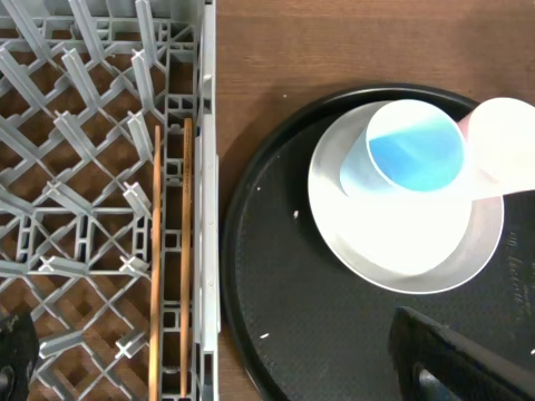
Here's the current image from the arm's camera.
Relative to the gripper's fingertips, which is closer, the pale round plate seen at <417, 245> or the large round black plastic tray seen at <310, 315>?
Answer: The large round black plastic tray.
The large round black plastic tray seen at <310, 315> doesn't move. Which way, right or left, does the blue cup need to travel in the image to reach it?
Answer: Left.
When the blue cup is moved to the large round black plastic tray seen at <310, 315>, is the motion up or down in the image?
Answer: Down.
